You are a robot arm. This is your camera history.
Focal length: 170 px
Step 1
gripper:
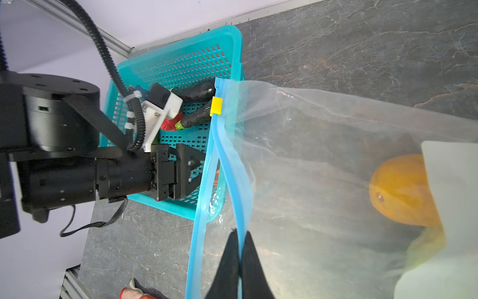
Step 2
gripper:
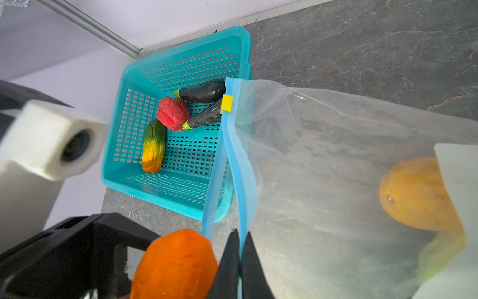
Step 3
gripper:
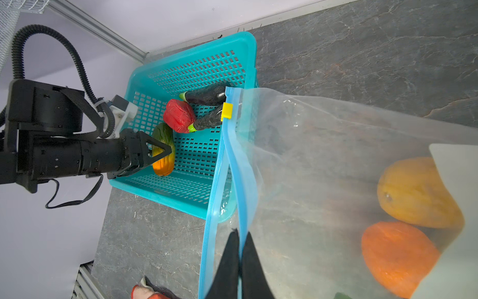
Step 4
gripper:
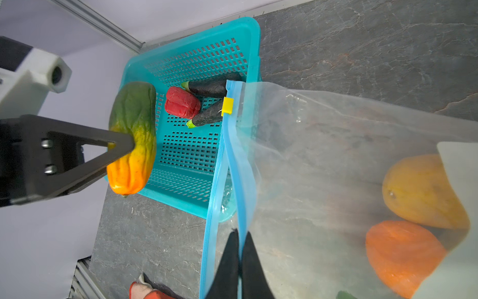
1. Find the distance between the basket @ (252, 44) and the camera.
0.225 m
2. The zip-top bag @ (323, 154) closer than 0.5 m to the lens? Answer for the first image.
yes
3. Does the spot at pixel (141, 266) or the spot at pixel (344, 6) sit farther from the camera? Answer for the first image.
the spot at pixel (141, 266)
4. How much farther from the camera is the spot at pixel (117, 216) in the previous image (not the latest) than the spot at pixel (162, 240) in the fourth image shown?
0.134 m
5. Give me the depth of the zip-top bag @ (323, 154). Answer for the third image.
0.271 m
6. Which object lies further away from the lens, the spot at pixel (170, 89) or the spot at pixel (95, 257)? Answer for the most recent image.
the spot at pixel (95, 257)
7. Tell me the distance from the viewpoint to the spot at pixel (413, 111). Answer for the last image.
0.216 m
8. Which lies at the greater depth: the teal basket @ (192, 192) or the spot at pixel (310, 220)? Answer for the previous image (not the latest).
the teal basket @ (192, 192)
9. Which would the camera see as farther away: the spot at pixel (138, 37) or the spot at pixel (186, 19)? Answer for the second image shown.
the spot at pixel (138, 37)
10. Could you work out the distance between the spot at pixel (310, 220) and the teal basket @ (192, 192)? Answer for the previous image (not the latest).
0.198 m
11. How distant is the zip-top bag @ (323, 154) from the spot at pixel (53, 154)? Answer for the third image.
0.388 m
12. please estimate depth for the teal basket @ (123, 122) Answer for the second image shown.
0.419 m
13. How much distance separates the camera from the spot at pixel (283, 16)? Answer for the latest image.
0.326 m
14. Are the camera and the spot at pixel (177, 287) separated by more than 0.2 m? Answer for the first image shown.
yes
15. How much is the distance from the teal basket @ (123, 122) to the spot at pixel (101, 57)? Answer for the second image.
0.330 m
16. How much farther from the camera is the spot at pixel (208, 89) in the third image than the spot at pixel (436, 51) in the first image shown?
0.158 m
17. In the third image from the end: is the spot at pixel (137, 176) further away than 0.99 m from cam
no
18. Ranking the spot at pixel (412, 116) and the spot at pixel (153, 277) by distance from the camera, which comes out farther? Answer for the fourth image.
the spot at pixel (153, 277)
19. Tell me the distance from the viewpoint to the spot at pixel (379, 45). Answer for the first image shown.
0.244 m
